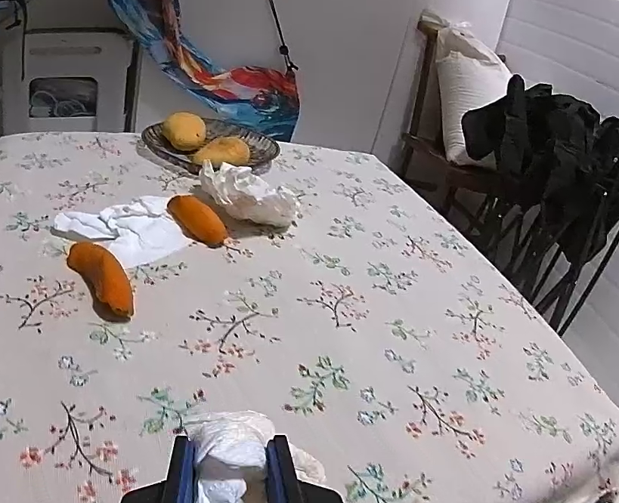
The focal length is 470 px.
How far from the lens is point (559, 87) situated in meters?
1.282

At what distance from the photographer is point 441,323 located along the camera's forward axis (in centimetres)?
34.5

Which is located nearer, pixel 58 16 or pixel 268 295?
pixel 268 295

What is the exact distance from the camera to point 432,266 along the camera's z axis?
1.392 feet

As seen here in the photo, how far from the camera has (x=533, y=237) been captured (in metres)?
1.157

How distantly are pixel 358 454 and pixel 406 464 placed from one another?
2.8 centimetres

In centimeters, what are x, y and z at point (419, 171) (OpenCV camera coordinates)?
(38.6, -28.4, 157.8)

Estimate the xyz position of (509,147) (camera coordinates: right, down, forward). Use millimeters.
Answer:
(527, -285, 1128)

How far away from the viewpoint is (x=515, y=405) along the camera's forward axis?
0.285m

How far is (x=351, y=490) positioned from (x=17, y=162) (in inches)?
16.38

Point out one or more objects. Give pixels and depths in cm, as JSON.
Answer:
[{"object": "white cloth", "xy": [130, 228], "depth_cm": 32.9}, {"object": "floral table", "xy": [304, 327], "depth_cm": 29.7}, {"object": "crumpled white tissue", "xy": [229, 491], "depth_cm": 10.1}]

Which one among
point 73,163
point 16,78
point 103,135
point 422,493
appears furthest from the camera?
point 16,78

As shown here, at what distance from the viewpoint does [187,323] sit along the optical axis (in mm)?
269

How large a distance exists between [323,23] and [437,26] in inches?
15.42

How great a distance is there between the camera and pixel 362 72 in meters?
1.410

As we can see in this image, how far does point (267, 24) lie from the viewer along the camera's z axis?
1.219 m

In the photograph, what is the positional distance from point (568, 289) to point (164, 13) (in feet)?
4.039

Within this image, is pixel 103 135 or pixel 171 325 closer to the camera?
pixel 171 325
